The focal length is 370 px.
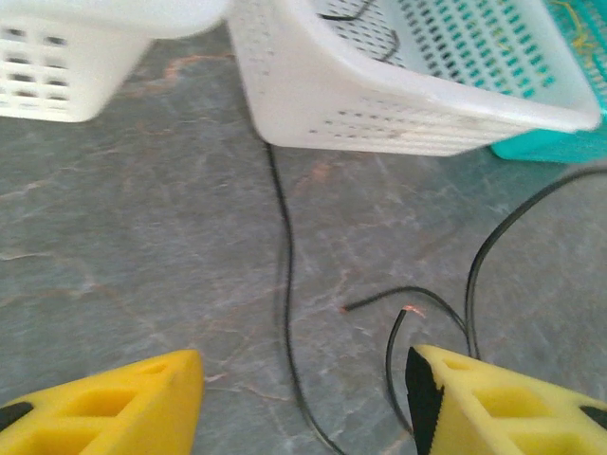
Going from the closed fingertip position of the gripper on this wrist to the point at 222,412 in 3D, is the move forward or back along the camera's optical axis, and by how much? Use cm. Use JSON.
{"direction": "forward", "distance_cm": 7.7}

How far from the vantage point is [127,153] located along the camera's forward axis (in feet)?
0.642

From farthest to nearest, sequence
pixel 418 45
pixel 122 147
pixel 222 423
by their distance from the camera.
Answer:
pixel 418 45 > pixel 122 147 > pixel 222 423

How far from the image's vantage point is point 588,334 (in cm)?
34.4

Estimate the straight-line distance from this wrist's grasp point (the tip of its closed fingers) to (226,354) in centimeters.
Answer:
9.9

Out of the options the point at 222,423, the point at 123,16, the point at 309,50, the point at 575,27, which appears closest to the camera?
the point at 123,16

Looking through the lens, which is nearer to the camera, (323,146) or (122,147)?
(122,147)

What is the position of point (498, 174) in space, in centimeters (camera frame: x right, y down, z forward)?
(20.2, -5.4, 37.5)

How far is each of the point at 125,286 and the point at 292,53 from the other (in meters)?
0.127

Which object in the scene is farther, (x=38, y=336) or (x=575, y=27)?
(x=575, y=27)

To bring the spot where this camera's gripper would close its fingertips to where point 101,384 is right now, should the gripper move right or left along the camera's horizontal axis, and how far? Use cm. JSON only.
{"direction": "left", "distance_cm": 4.0}

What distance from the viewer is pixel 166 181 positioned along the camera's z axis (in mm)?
200

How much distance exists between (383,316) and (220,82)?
185mm

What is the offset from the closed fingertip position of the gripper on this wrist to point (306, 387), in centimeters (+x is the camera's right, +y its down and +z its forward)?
(0.3, 4.8, 10.1)

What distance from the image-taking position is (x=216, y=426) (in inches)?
6.58

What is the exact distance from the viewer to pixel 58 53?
4.78 inches

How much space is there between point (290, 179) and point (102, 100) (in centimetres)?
11.5

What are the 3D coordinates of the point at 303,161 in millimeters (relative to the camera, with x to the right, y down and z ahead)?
(3, -45, 253)

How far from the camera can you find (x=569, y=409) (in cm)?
6.1

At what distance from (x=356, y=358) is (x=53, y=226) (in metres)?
0.170

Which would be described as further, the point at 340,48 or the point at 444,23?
the point at 444,23

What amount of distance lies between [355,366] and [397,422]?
0.132ft

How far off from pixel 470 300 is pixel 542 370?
87 millimetres

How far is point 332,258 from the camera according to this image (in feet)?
0.770

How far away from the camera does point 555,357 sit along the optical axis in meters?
0.307

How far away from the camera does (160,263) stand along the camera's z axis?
0.599ft

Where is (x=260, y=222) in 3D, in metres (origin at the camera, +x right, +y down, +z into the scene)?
(-0.023, -0.004, 0.219)
